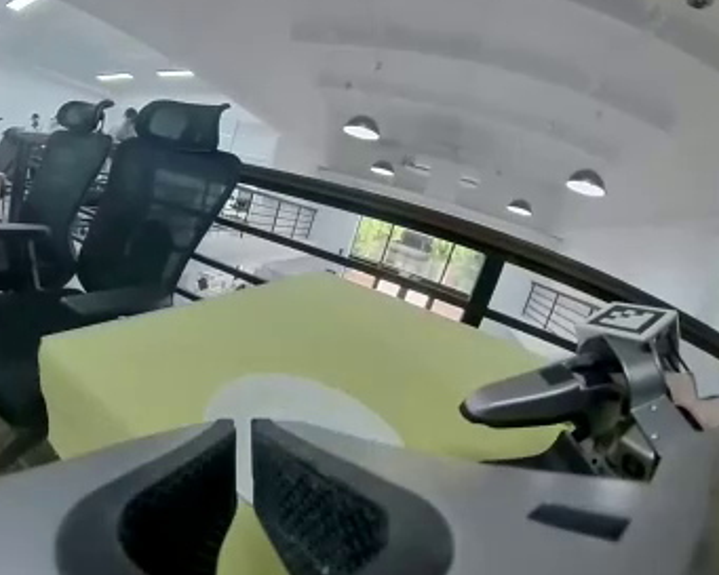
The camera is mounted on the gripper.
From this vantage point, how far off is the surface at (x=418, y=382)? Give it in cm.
Its depth is about 40.5 cm.
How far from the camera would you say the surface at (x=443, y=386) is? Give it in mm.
Estimated at 422 mm.
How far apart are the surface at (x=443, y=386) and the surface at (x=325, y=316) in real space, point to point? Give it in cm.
Roughly 20.8 cm.
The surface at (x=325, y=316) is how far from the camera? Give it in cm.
The depth is 52.5 cm.
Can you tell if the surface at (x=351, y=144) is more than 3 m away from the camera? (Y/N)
Y
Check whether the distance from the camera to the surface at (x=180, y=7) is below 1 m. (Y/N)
N
